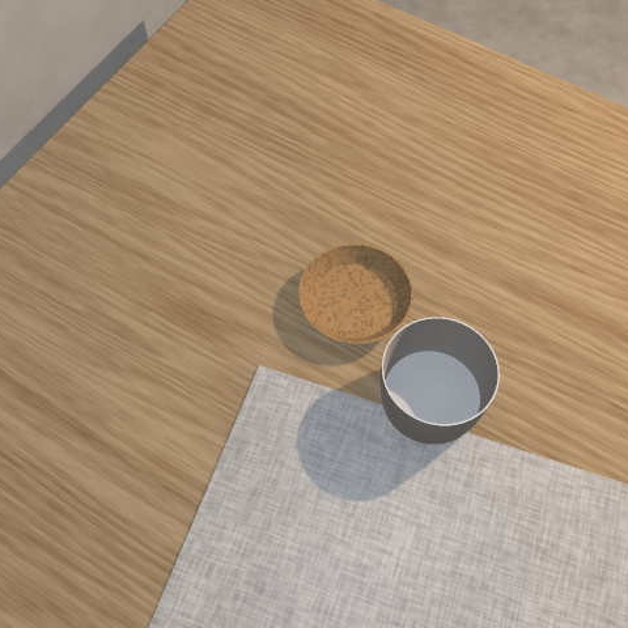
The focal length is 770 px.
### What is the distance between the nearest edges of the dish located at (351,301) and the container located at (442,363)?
14 mm

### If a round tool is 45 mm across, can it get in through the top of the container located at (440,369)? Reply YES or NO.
YES

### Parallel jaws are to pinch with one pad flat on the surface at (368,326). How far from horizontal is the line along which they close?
89°

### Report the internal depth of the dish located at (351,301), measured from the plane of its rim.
13 mm

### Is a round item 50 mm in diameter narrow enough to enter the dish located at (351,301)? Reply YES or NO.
YES

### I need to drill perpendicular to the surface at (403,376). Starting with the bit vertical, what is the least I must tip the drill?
0°

